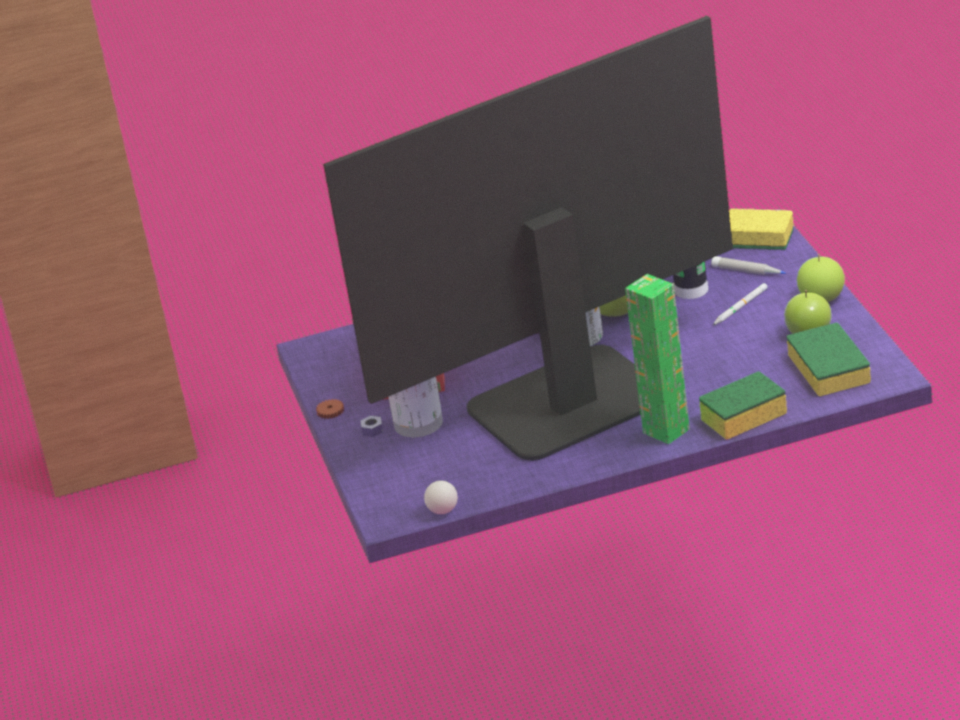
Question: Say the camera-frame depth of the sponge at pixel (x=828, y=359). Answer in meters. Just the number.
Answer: 3.25

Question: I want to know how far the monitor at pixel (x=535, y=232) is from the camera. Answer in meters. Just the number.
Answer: 3.12

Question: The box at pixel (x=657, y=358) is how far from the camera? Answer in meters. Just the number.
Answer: 3.13

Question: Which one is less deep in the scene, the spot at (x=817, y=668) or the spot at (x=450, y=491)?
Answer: spot at (x=450, y=491)

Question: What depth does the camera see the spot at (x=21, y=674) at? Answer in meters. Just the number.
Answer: 4.27

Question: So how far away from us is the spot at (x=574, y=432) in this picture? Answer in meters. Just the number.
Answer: 3.23

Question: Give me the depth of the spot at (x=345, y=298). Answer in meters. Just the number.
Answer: 5.15

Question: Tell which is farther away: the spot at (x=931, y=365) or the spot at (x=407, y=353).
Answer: spot at (x=931, y=365)

